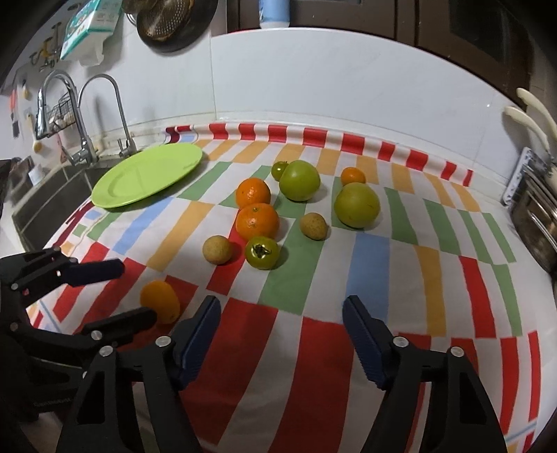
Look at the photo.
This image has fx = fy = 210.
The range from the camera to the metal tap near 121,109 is 0.333 m.
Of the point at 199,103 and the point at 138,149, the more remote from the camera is the point at 138,149.
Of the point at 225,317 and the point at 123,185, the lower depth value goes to the point at 225,317.
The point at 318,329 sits 0.151 m from the camera.
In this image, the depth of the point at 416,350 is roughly 0.064 m.
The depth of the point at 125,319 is 0.099 m.
